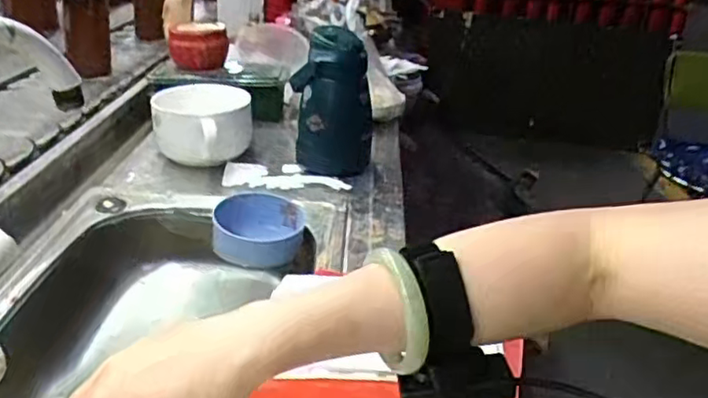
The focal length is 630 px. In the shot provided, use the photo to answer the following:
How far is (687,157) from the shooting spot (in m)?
2.044

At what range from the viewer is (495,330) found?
1.232 feet

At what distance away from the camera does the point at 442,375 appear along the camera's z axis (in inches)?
14.71

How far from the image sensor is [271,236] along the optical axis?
2.683 feet

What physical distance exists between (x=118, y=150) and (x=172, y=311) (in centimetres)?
37.4

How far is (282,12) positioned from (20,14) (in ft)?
2.016

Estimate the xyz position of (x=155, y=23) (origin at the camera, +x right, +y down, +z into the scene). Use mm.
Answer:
(-477, -420, 1506)

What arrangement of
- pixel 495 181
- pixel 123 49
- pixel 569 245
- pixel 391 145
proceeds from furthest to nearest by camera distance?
pixel 495 181 → pixel 123 49 → pixel 391 145 → pixel 569 245

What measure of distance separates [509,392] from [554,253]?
0.299 feet

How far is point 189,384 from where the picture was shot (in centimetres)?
34.1

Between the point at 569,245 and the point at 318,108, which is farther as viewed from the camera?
the point at 318,108

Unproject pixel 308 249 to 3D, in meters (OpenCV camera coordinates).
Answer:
(-0.056, 0.063, 0.779)

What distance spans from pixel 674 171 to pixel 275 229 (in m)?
1.659

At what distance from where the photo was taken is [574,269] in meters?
0.357

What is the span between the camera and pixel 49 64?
1.630ft

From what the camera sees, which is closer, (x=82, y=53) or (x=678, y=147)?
(x=82, y=53)

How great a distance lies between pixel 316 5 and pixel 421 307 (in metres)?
0.882

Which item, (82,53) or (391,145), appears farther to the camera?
(82,53)

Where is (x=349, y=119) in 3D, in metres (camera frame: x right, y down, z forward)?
(-0.006, -0.118, 0.927)

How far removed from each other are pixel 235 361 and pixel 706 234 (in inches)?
9.72

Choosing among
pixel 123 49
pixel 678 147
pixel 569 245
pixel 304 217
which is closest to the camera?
pixel 569 245

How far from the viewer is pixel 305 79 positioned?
877 mm

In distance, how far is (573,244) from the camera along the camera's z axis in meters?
0.359
